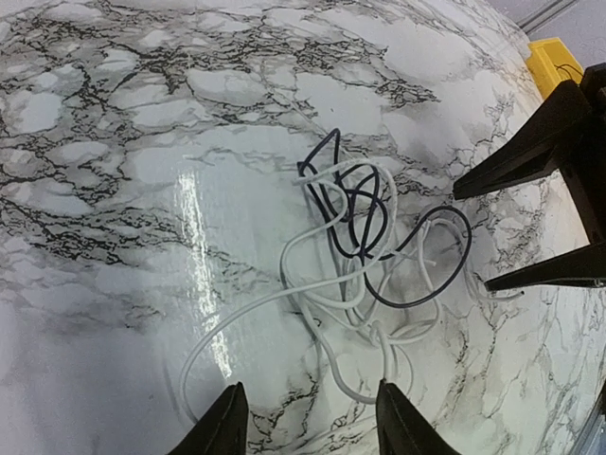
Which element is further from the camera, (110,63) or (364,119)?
(364,119)

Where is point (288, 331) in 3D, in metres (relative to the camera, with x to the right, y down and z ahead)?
(-0.008, 0.039, 0.125)

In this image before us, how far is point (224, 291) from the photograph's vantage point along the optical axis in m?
0.118

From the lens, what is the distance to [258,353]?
0.385ft

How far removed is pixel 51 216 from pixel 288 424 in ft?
0.405

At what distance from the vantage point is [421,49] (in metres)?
0.235

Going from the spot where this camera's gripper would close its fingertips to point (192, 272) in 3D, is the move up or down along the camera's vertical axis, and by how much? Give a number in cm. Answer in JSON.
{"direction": "up", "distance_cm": 3.9}

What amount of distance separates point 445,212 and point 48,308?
0.208 metres

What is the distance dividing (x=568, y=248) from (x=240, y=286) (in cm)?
36.8

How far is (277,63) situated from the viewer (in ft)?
0.518

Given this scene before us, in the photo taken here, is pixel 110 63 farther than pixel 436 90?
No

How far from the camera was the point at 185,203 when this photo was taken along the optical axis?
4.69 inches

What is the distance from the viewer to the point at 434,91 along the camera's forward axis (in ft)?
0.727

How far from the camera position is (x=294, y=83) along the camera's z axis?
0.159m

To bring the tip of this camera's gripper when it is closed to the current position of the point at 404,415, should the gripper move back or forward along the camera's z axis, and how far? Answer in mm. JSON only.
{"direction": "back", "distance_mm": 23}

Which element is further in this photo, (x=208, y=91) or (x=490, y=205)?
(x=490, y=205)

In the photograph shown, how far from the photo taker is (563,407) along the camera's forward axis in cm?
22.2

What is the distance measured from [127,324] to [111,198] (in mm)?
48

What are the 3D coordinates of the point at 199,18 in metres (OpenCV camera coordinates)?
(-0.061, -0.120, 0.143)

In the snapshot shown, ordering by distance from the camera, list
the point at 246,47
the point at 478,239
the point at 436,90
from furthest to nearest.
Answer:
the point at 436,90 → the point at 478,239 → the point at 246,47

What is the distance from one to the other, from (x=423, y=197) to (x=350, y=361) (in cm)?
10.4

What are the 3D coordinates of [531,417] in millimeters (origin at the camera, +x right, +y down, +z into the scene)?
(184, 152, 190)

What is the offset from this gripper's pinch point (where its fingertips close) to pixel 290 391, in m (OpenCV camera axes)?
(-0.009, 0.010, 0.026)

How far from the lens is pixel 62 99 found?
0.336ft

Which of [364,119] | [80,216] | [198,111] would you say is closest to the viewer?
[80,216]

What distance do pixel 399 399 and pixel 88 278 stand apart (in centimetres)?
11.0

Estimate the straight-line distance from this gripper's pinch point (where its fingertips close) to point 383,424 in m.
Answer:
0.024
